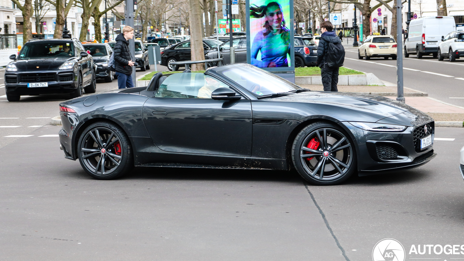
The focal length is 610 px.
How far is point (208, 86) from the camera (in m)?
6.695
